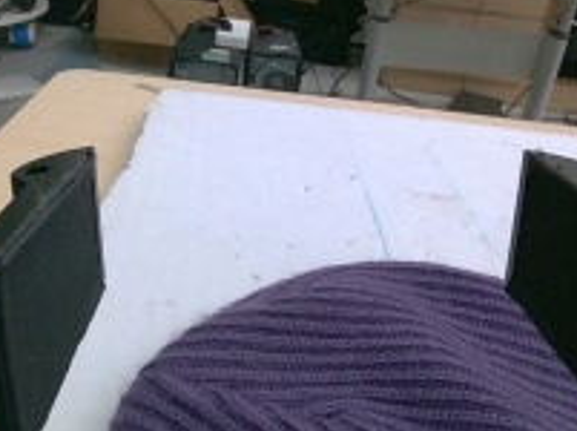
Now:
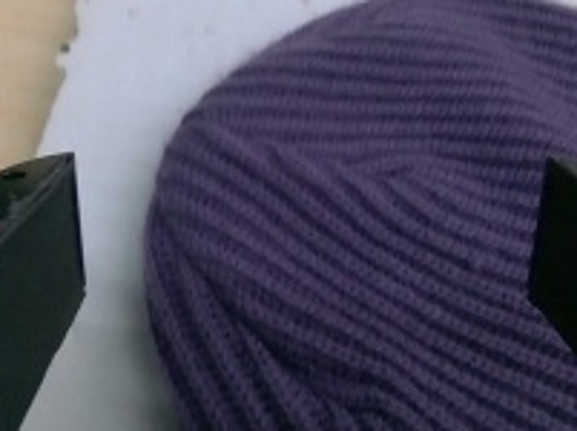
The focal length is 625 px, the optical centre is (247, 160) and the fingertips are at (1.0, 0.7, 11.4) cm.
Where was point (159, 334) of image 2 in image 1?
out of view
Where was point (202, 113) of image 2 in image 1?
[156, 365]
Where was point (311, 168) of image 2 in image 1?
[253, 410]
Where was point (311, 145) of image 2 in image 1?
[254, 391]
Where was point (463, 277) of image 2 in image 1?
out of view
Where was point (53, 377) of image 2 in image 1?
out of view
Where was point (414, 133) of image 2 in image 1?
[348, 380]
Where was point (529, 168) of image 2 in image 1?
[453, 406]
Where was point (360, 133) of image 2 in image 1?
[298, 381]
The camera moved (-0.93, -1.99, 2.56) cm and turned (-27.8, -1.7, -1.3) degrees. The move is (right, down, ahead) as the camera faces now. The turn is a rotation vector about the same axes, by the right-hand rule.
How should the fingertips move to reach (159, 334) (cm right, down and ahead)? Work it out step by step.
Match in image 1: out of view, so can't triangulate
Depth by eye ≈ 13.7 cm
Right of the camera = (x - centre x) * depth / focal length = (159 - 247) * 13.7 / 625 = -1.9 cm
Down from the camera = (y - centre y) * depth / focal length = (334 - 160) * 13.7 / 625 = 3.8 cm
From the fingertips = (right, down, depth) - fingertips = (-1.9, 3.8, 13.7) - (1.0, 0.7, 11.4) = (-2.9, 3.1, 2.3) cm
Between the fingers? no
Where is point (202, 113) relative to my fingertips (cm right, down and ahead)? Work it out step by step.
Match in image 1: (156, 365)
Lens distortion: small
With the camera's turn undone = (156, 365) rotated by (27.8, 1.7, 1.3) degrees = (177, 52)
Disparity in y = 52 - 113 = -61 px
Pixels from centre = 52 - 160 = -108 px
Depth = (focal length * move down - pixels from centre * move ahead) / disparity = (625 * (-1.99) - (-108) * 2.56) / (-61) = (-1243.75 - (-276.48)) / (-61) = -967.27 / (-61) = 15.9 cm
Right of the camera = (x - centre x) * depth / focal length = (202 - 247) * 15.9 / 625 = -1.1 cm
Down from the camera = (y - centre y) * depth / focal length = (113 - 160) * 15.9 / 625 = -1.2 cm
From the fingertips = (right, down, depth) - fingertips = (-1.1, -1.2, 15.9) - (1.0, 0.7, 11.4) = (-2.1, -1.9, 4.5) cm
Between the fingers? no
